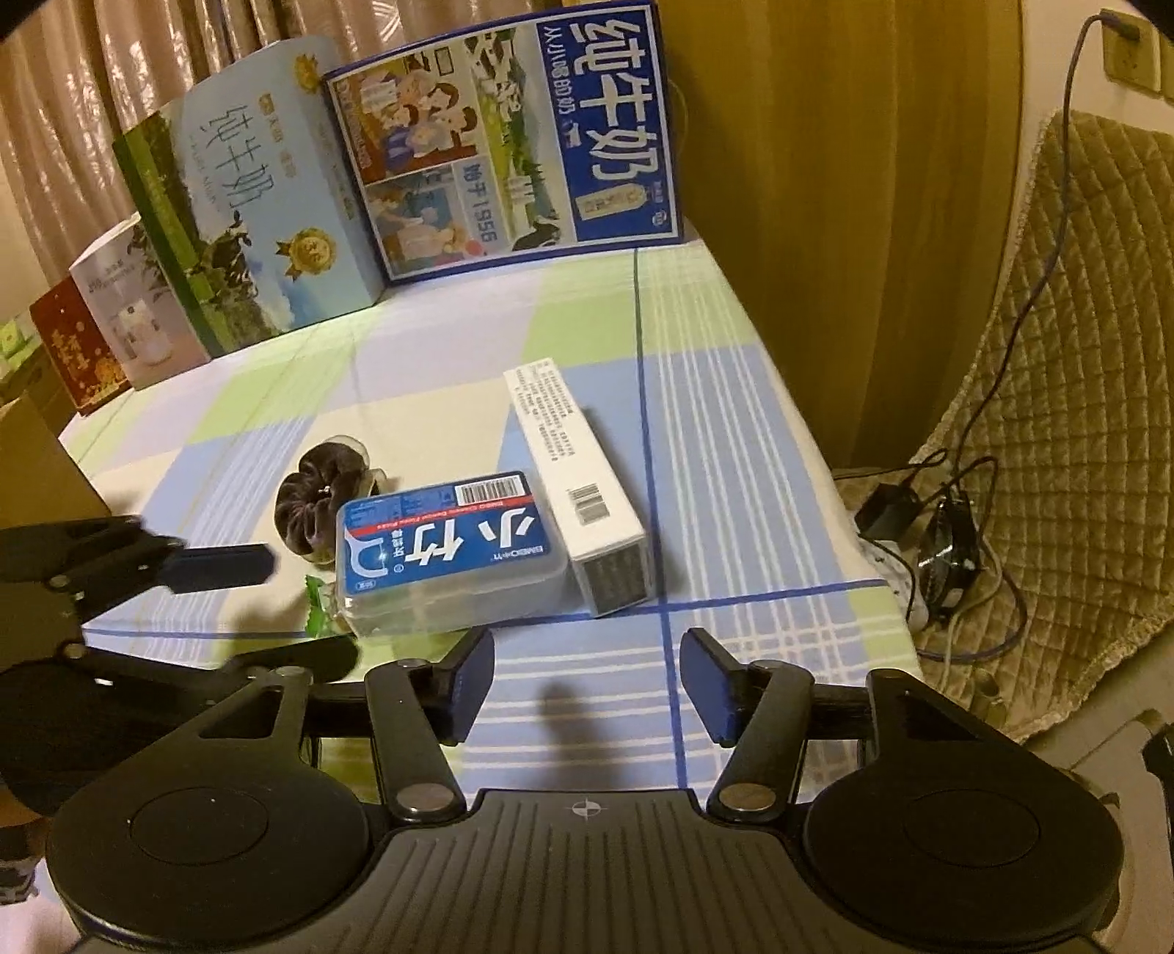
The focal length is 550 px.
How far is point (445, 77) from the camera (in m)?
0.336
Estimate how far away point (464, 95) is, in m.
0.350
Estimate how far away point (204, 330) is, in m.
0.446
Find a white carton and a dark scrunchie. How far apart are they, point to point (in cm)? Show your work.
White carton: at (580, 478), depth: about 21.1 cm
Dark scrunchie: at (320, 500), depth: about 23.9 cm
Difference in the image plane: about 12.3 cm
Depth difference = 23.9 - 21.1 = 2.8 cm
Straight-line distance = sqrt(difference in the image plane^2 + depth difference^2) = sqrt(12.3^2 + 2.8^2) = 12.6 cm
